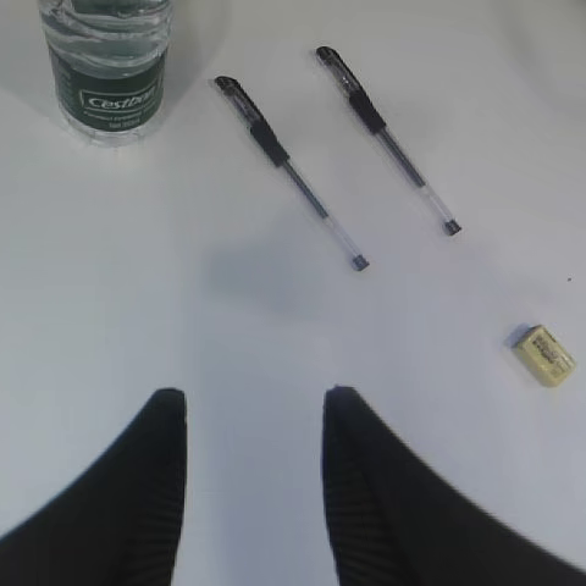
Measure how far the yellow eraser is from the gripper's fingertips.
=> 0.305m.
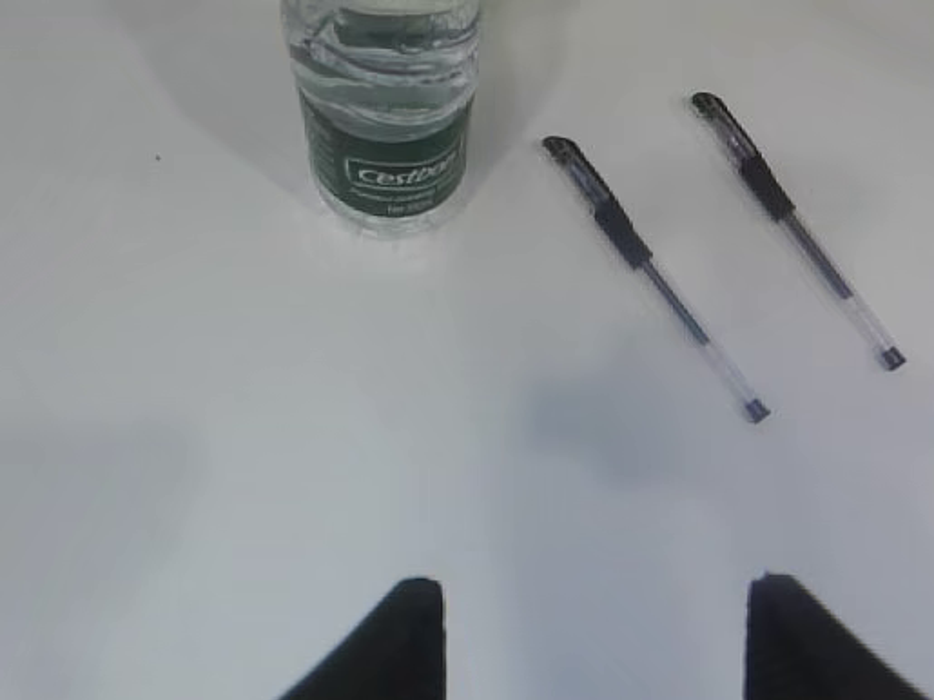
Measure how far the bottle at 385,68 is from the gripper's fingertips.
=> 0.202m.
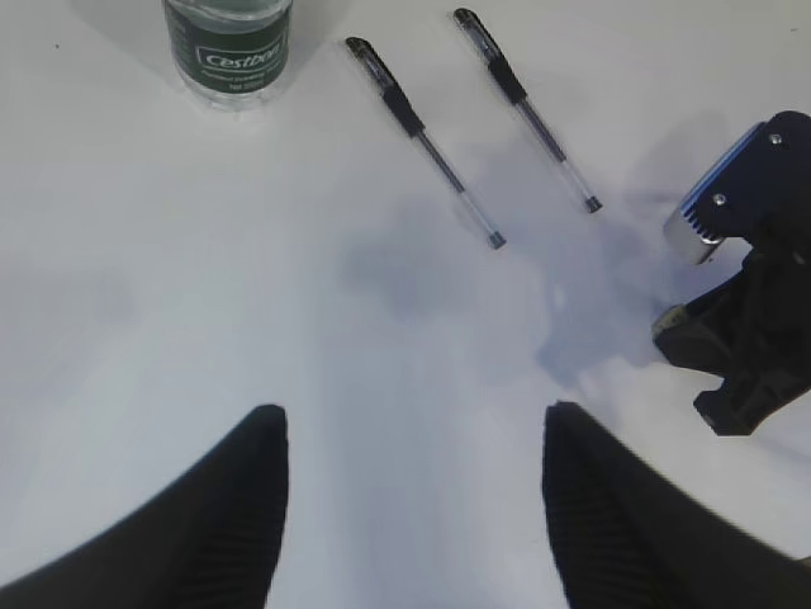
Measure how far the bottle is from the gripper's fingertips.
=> 0.226m.
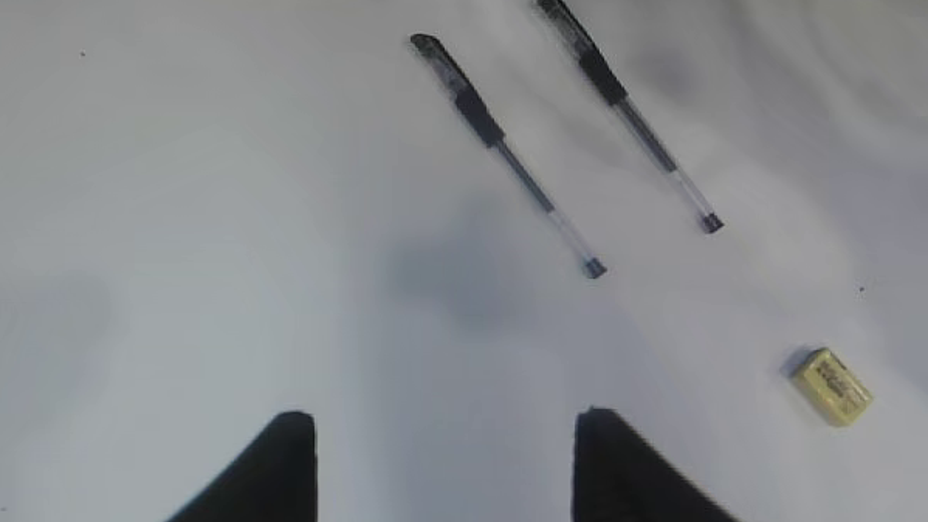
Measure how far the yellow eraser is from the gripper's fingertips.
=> 0.310m.
